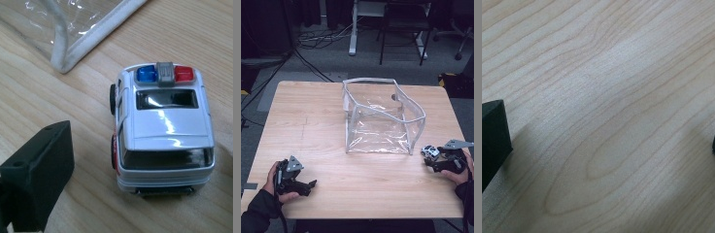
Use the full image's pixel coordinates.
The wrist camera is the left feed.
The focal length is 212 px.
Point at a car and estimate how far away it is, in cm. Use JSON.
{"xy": [163, 128], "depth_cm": 7.7}
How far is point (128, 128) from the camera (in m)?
0.078
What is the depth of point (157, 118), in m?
0.079
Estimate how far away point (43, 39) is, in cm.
14.3
